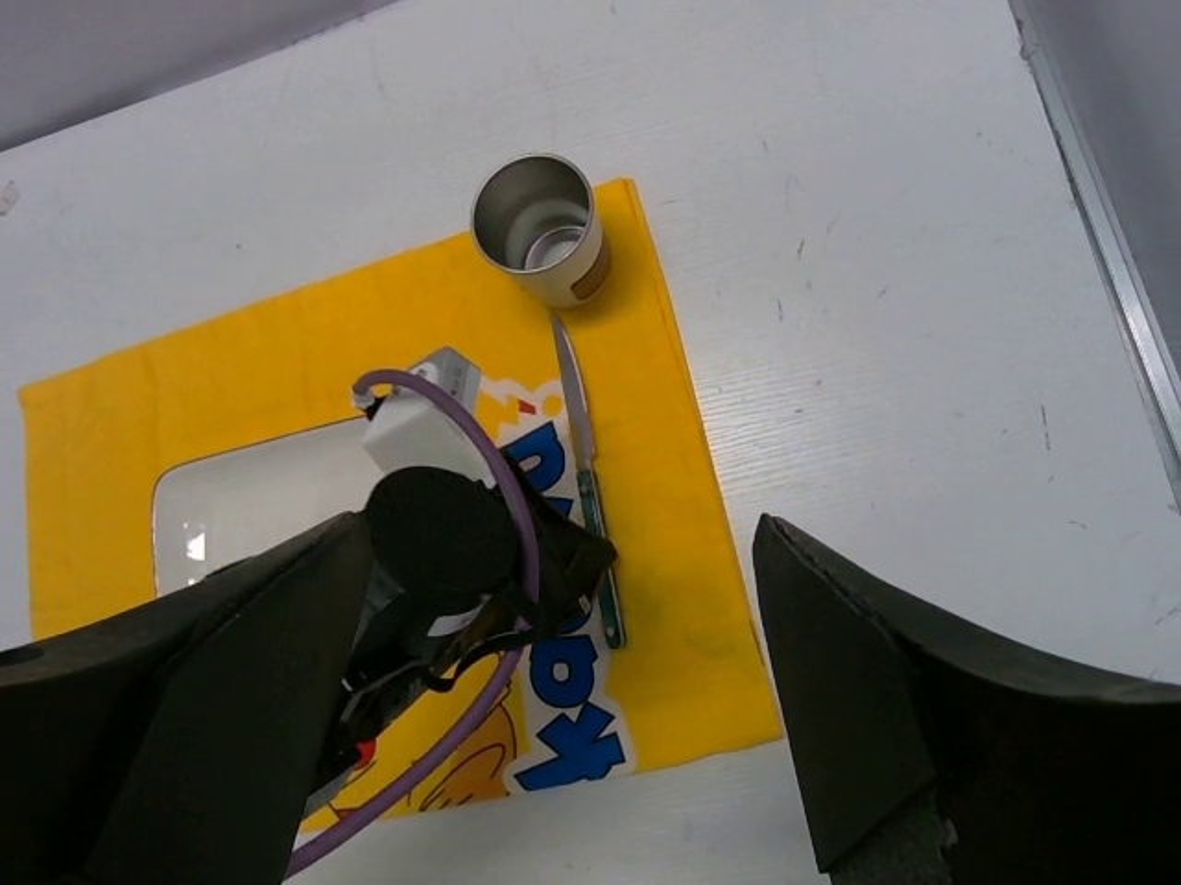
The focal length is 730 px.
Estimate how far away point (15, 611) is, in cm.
58.1
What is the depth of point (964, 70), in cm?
47.0
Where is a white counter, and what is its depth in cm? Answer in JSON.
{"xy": [886, 277], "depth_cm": 46.0}
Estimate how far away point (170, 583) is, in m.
0.548
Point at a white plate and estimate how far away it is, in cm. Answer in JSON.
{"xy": [240, 507], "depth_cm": 54.5}
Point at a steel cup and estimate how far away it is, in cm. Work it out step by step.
Location: (537, 225)
Edges: (488, 178), (605, 271)
Size in pixels = sqrt((605 - 488)^2 + (271 - 178)^2) = 149 px
Physical size: about 9.4 cm
Distance = focal length * physical size / size in pixels = 730 * 9.4 / 149 = 46.1 cm
